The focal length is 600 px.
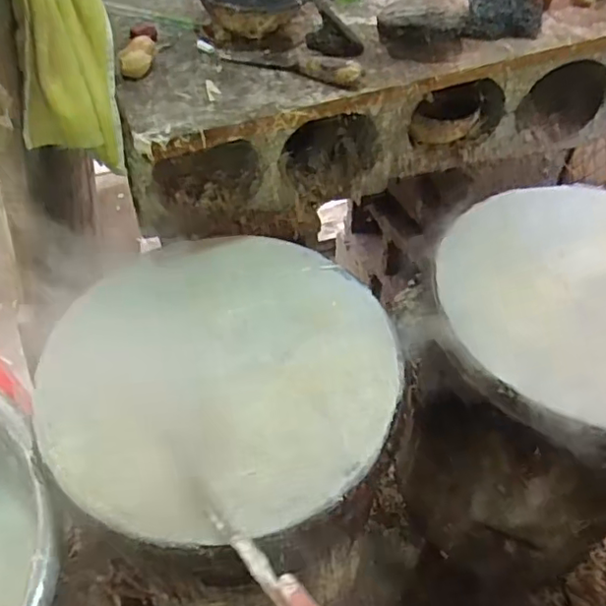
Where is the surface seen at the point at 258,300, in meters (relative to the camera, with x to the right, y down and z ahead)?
(-0.049, -0.003, 0.661)

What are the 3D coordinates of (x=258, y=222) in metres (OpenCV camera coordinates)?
(-0.064, -0.115, 0.864)

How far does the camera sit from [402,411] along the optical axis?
0.615 m

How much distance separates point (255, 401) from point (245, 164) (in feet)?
1.428

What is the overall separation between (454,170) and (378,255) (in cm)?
42.3

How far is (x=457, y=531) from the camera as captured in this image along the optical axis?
91.4 centimetres

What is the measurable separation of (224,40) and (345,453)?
519 mm

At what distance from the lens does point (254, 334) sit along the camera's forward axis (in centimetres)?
63.1

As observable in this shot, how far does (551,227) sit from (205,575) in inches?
22.85

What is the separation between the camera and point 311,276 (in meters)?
0.702

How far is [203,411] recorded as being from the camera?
57.6cm

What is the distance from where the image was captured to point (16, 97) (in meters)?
0.638

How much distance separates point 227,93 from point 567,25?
47.7 cm

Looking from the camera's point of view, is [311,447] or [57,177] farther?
[57,177]

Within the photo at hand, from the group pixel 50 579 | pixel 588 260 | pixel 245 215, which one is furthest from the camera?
pixel 245 215

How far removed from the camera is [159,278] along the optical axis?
0.608m

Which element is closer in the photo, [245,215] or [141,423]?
[141,423]

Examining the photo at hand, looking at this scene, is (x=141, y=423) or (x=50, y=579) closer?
(x=141, y=423)

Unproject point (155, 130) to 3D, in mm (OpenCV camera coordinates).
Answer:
(-154, -181, 629)

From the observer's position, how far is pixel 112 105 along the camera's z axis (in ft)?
2.244

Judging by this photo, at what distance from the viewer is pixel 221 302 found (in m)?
0.645

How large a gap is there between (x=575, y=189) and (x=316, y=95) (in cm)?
39.7

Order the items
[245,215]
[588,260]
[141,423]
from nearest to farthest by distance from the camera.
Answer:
[141,423] → [588,260] → [245,215]
